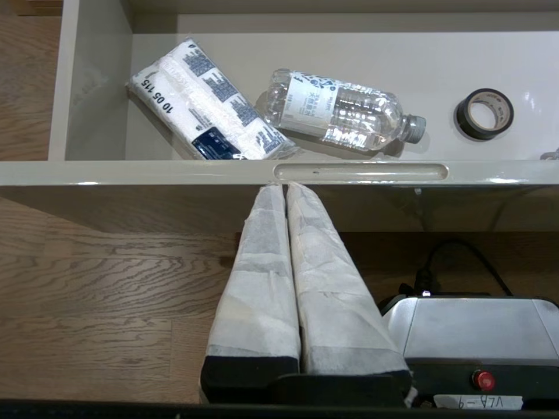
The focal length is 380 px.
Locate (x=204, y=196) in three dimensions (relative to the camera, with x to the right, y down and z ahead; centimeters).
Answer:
(-6.1, -1.0, 30.4)

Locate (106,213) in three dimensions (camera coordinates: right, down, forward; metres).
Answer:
(-0.170, 0.004, 0.359)

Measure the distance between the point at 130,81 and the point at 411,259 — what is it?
68.9 cm

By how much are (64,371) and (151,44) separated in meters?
0.702

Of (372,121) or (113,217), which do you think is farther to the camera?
(372,121)

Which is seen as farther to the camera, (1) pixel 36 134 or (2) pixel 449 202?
(1) pixel 36 134

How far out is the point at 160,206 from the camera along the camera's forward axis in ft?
1.098

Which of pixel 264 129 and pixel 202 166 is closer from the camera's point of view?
pixel 202 166

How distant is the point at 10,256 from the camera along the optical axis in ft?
2.700

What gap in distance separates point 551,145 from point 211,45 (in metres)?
0.473

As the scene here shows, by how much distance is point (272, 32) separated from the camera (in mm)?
536

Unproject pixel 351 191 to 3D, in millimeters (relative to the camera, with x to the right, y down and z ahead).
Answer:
(54, -14, 291)

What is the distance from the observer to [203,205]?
331 mm

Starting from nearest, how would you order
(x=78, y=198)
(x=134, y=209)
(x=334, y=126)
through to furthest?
(x=78, y=198)
(x=134, y=209)
(x=334, y=126)

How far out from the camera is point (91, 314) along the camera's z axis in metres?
0.804

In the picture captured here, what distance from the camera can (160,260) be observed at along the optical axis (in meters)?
0.832

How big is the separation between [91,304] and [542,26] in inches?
37.25

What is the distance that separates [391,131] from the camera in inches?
18.13

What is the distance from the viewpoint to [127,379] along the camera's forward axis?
0.785m

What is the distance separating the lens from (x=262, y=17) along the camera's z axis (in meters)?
0.540

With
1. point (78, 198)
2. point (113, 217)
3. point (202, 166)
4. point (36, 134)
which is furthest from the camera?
point (36, 134)

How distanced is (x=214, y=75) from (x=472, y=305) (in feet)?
1.717

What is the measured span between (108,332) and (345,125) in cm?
67.5
